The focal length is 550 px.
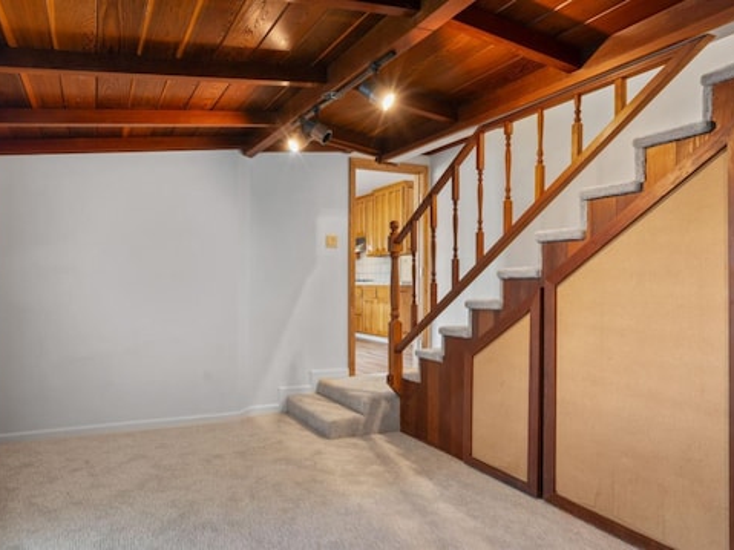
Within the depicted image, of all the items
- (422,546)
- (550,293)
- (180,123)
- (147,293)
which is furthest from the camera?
(147,293)

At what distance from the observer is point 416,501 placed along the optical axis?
280 cm

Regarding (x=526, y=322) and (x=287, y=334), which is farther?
(x=287, y=334)

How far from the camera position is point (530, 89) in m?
3.05

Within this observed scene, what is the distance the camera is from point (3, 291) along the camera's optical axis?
3.68 meters

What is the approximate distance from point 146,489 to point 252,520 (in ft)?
2.38

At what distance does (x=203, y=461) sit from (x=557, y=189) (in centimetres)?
257

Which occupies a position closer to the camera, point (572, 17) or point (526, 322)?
point (572, 17)

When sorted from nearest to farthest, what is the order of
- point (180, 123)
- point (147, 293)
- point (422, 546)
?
point (422, 546), point (180, 123), point (147, 293)

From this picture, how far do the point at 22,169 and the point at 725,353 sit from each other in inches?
165

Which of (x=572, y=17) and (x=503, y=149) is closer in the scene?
(x=572, y=17)

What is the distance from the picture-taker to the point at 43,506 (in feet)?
8.67

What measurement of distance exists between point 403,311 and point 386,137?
380 cm

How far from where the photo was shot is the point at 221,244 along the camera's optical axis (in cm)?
429

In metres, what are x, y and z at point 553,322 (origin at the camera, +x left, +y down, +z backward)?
(-0.92, 0.24, -2.80)

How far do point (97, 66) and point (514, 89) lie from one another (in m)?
2.19

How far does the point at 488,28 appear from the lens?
7.65 ft

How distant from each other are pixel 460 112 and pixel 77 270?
291 centimetres

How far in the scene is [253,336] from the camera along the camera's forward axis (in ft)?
14.8

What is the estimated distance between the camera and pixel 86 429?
3.89m

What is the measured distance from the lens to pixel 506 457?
3.07 meters

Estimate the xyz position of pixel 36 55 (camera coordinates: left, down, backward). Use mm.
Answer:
(1497, -992, -2379)

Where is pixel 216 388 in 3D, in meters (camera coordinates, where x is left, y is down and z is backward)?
(1.19, 0.90, -4.28)
